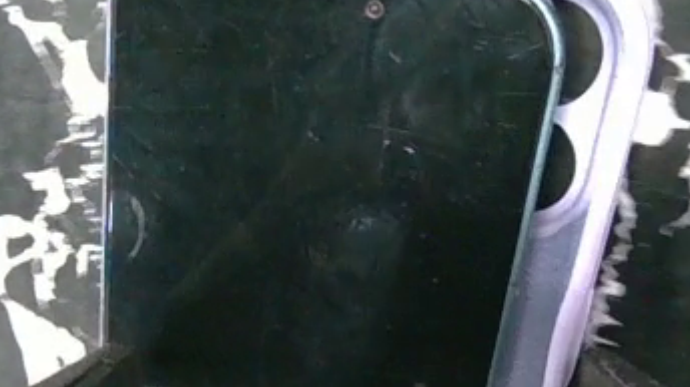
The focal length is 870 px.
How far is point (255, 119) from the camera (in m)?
0.127
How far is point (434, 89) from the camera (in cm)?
11.9
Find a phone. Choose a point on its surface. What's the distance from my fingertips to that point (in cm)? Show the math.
Where the fingertips would meet: at (348, 366), depth ~ 14.9 cm
Phone: at (337, 73), depth ~ 12.1 cm
Forward = object depth - fingertip depth = 12.1 - 14.9 = -2.8 cm
Right of the fingertips ~ 0.0 cm
Down from the fingertips ~ -4.4 cm
Distance = sqrt(forward**2 + right**2 + down**2) = sqrt((-2.8)**2 + 0.0**2 + (-4.4)**2) = 5.2 cm
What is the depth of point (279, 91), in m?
0.125
